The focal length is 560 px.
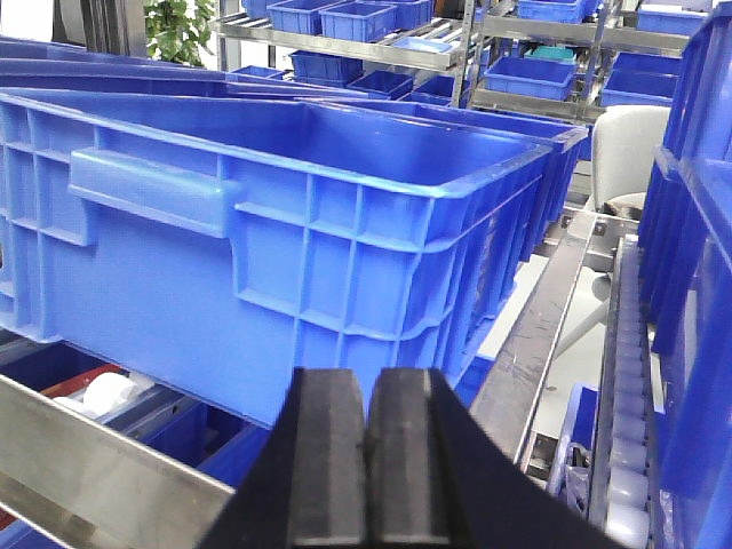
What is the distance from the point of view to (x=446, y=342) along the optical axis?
1.219 ft

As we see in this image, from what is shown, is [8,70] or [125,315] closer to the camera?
[125,315]

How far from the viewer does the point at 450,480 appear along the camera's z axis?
7.9 centimetres

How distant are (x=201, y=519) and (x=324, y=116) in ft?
1.676

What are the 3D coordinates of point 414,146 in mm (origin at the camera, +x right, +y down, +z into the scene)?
(55, -125, 651)

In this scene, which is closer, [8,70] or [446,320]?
[446,320]

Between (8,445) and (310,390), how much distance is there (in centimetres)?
30.7

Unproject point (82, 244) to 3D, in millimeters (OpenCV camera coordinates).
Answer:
(-169, -7, 339)

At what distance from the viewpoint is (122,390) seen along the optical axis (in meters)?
0.360

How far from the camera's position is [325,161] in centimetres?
70.0

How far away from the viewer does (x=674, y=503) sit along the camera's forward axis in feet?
1.038

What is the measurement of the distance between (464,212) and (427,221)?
40mm

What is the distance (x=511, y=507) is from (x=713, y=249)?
10.70 inches

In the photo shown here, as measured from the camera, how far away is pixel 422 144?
647 mm

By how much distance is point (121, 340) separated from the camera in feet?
1.164

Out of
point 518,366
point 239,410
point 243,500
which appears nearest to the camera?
point 243,500

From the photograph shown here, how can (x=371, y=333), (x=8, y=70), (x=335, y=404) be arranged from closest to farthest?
(x=335, y=404) → (x=371, y=333) → (x=8, y=70)

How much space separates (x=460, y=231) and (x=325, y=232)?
7.1cm

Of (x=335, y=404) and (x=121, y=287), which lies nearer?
(x=335, y=404)

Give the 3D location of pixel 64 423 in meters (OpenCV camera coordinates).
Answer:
(-0.159, 0.088, 0.300)

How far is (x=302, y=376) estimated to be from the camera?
107 mm

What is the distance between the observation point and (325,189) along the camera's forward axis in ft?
0.864

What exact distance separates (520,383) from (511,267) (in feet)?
0.579
